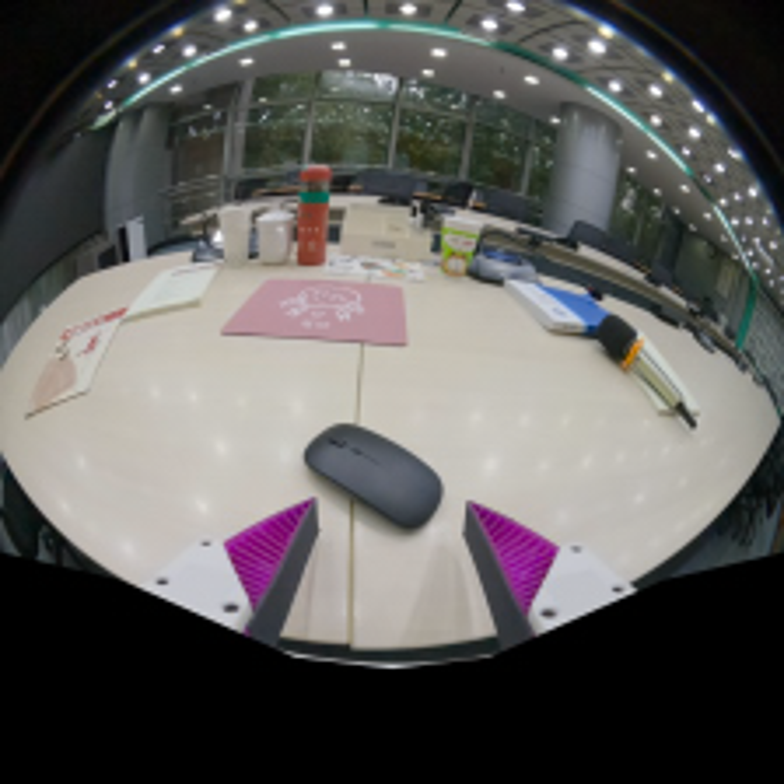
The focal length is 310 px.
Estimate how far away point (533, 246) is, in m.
1.631
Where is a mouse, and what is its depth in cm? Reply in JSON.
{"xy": [383, 474], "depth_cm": 21.5}
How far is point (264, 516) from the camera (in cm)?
19.6
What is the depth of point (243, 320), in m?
0.399
